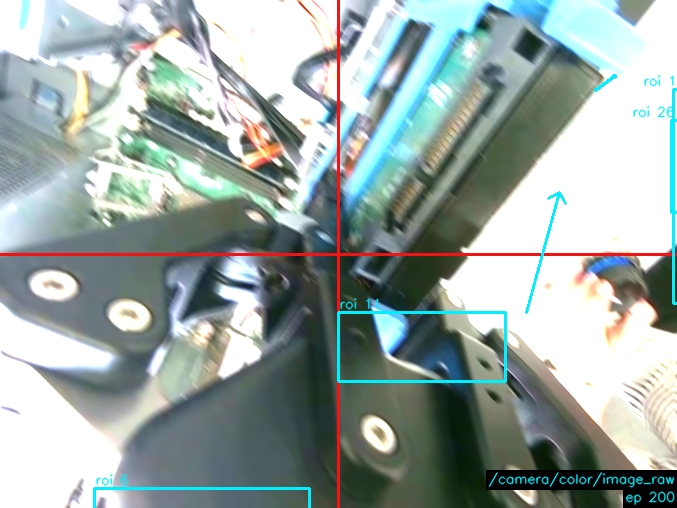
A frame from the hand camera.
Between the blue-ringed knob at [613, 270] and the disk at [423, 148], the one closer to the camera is the disk.
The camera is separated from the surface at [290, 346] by 8.0 cm.
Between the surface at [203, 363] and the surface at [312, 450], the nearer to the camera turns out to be the surface at [312, 450].
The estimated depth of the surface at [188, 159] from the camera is 38.6 cm.
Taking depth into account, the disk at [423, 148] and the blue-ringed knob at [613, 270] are 39.7 cm apart.
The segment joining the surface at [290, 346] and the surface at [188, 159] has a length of 34.7 cm.
